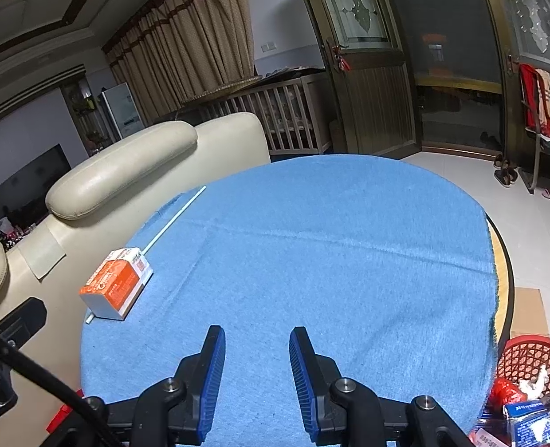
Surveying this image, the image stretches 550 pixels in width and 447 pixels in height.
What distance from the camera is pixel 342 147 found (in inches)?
85.72

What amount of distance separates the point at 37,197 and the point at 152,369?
4.198 meters

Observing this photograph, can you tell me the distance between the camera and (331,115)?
7.403ft

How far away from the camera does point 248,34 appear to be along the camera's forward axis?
248.5cm

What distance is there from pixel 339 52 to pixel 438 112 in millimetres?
1329

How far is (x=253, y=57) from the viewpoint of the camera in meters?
2.675

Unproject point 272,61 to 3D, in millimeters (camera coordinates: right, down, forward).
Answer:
(7, -1788, 2627)

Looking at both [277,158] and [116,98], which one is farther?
[116,98]

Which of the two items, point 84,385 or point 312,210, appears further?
point 312,210

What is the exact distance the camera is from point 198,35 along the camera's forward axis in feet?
8.849

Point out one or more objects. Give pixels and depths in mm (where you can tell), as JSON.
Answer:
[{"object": "red basket", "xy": [534, 348]}, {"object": "carton", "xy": [117, 283], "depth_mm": 417}]

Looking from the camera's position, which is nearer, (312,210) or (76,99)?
(312,210)

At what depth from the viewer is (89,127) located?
11.709ft

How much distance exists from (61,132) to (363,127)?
4250mm

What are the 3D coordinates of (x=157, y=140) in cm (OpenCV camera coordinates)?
(-35.4, -26.5, 76.2)

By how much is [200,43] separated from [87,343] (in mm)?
3495

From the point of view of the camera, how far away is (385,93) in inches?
76.79

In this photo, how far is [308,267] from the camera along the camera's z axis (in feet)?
1.408
